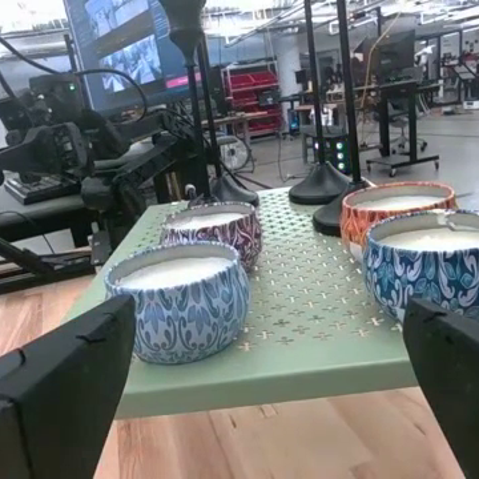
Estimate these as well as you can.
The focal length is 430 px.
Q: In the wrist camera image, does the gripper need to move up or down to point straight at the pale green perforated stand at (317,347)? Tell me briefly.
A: Needs to go down.
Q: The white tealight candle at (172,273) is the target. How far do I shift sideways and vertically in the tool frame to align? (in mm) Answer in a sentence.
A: You'd move 36 mm left and 23 mm down.
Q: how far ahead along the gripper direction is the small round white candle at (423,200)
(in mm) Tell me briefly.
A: Something like 132 mm.
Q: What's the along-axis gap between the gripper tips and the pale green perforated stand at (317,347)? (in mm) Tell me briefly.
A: About 50 mm, forward only.
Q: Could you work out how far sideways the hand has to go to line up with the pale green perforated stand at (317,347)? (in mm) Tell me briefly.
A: 24 mm right, more or less.
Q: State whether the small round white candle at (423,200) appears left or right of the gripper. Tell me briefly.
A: Going by the photo, right.
